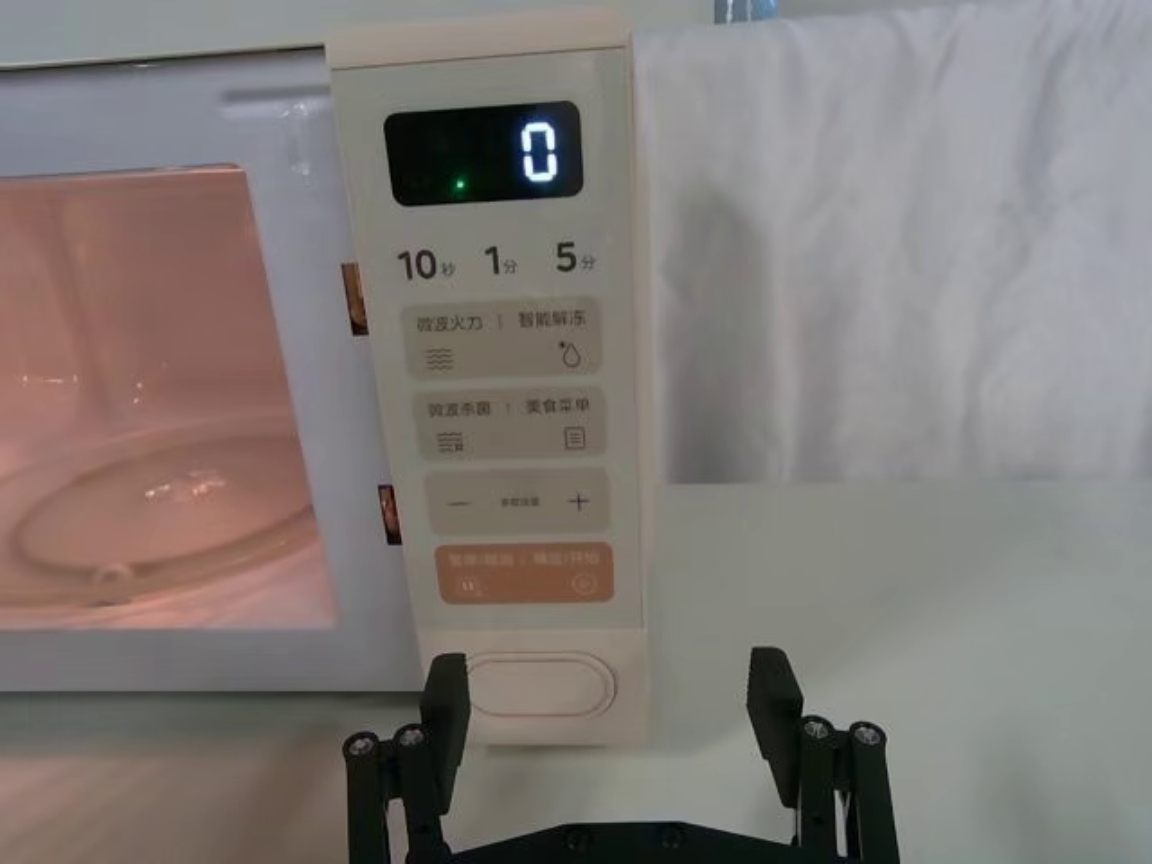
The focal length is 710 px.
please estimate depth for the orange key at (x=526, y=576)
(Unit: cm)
It's roughly 23.6 cm from the lens.
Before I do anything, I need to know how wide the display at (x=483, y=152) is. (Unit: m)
Looks like 0.024 m.
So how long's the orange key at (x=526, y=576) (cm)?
Best guess, 5.8 cm.
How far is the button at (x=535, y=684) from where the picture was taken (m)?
Roughly 0.253 m from the viewpoint.
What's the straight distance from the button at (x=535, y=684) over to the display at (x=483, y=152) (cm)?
Just about 17.7 cm.
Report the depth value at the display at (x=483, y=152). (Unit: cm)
About 18.9 cm from the camera.
